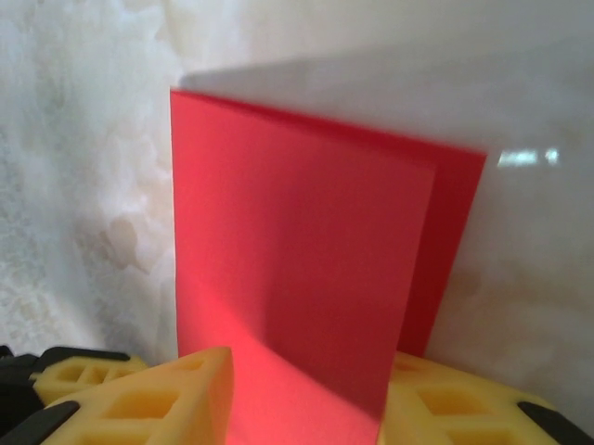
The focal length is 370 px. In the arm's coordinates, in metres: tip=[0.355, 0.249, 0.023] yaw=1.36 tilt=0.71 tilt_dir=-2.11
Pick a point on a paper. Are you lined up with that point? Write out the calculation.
Paper: pixel (302, 210)
Where the gripper would land, going straight down: (329, 341)
Gap right in the picture ≈ 0.001 m
Gap up in the picture ≈ 0.040 m
Picture right, in the arm's axes = (cos(yaw), sin(yaw)) = (cos(1.36), sin(1.36)) = (0.209, 0.978)
Picture up, in the arm's axes = (-sin(yaw), cos(yaw)) = (-0.978, 0.209)
Move = gap right × picture right + gap up × picture up = 0.001 × (0.209, 0.978) + 0.040 × (-0.978, 0.209) = (-0.039, 0.009) m
New position = tip + move = (0.355, 0.249) + (-0.039, 0.009) = (0.316, 0.258) m
Distance to move = √((-0.039)² + 0.009²) = 0.040 m
Lined up (within 0.02 m)? 0.040 ≥ 0.02, so no
